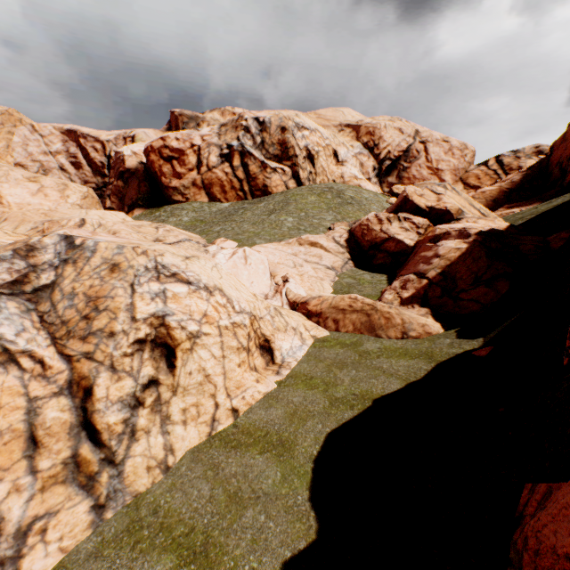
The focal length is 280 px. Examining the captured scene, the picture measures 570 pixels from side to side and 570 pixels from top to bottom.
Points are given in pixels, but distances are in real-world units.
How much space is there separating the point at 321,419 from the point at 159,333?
5.92 m

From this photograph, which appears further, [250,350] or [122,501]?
[250,350]

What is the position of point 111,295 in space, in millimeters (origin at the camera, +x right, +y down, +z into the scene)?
(-5333, 315, 8773)

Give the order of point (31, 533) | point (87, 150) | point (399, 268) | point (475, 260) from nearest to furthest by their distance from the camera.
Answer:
point (31, 533)
point (475, 260)
point (399, 268)
point (87, 150)

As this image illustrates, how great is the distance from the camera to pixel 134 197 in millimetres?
50312

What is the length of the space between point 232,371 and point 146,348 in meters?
3.12

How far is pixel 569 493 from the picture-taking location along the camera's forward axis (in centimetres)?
434

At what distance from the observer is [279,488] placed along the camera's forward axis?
7.38m

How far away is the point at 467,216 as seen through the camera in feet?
78.1

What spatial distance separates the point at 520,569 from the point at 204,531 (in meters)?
6.19

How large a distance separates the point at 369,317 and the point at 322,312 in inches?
98.5

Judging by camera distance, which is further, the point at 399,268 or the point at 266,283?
the point at 399,268

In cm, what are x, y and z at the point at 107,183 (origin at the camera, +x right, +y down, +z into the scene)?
(-3815, -2189, 6119)

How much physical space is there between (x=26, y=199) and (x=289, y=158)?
120ft

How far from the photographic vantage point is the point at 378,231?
23.7 meters

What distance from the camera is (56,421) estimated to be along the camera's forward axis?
735 centimetres

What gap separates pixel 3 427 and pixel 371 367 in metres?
11.2

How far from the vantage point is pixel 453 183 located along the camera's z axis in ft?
207

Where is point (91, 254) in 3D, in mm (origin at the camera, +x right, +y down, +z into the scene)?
(-6542, -1038, 9625)

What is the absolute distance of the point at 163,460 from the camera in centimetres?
844

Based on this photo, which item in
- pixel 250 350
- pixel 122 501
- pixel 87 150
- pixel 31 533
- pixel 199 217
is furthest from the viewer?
pixel 87 150

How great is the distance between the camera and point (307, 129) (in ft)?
165

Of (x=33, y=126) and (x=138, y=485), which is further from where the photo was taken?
(x=33, y=126)
